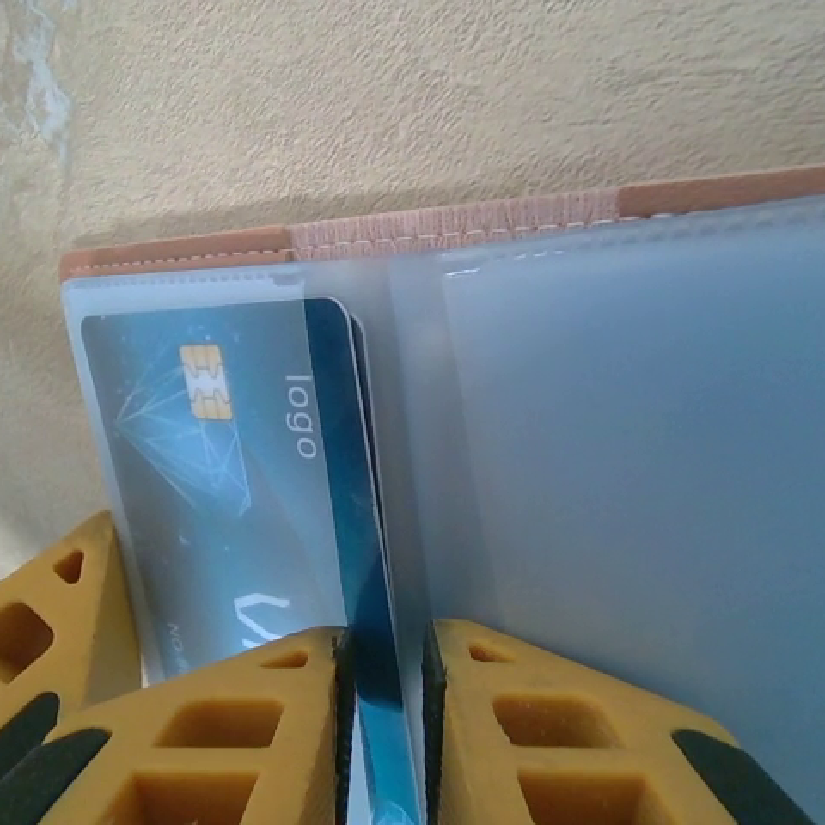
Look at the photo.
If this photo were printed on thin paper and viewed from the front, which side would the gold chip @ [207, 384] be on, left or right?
left

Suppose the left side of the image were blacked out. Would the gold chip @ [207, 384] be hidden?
yes

